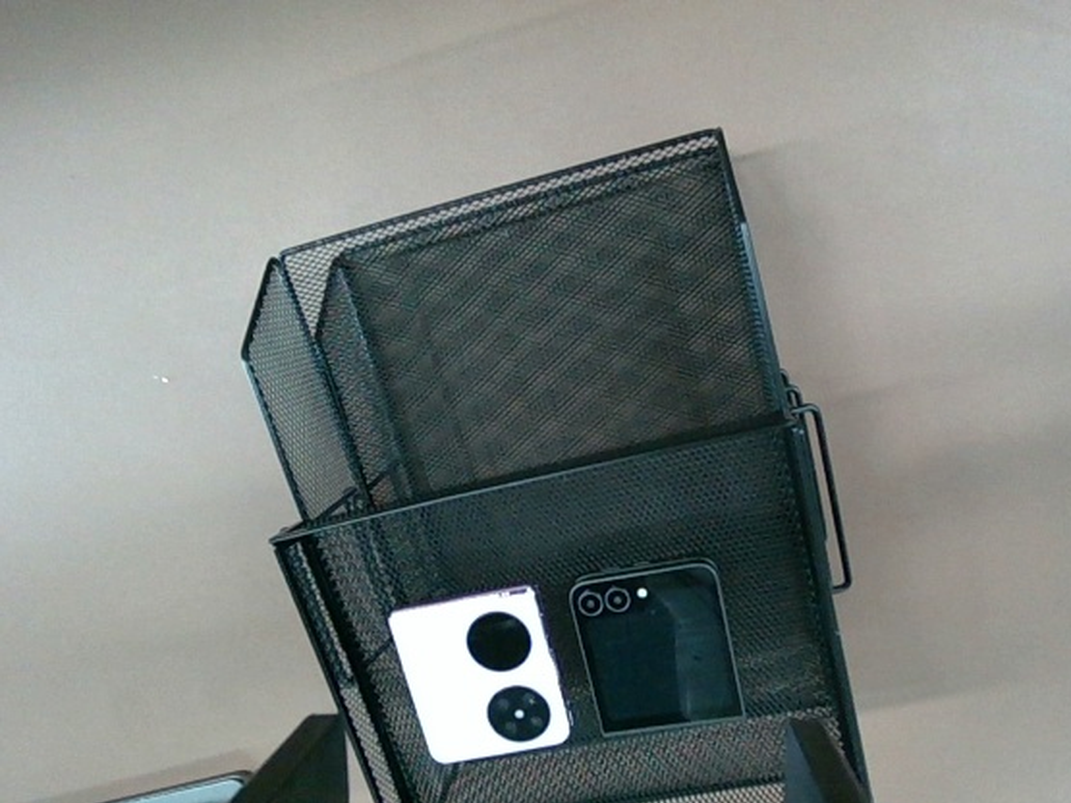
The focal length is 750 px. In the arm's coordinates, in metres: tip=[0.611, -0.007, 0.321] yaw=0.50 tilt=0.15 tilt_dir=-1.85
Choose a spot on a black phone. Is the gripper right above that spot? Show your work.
Black phone: at (653, 626)
Spot straight below the gripper: (654, 447)
Error right in the picture ≈ 0.007 m
Error up in the picture ≈ -0.058 m
Picture right, in the arm's axes = (cos(yaw), sin(yaw)) = (cos(0.50), sin(0.50)) = (0.878, 0.479)
Picture up, in the arm's axes = (-sin(yaw), cos(yaw)) = (-0.479, 0.878)
Move = error right · picture right + error up · picture up = 0.007 · (0.878, 0.479) + (-0.058) · (-0.479, 0.878) = (0.034, -0.048) m
Target = tip + move = (0.611, -0.007) + (0.034, -0.048) = (0.645, -0.055) m
Length of the move = √(0.034² + (-0.048)²) = 0.059 m
Lined up (within 0.02 m)? 0.059 ≥ 0.02, so no
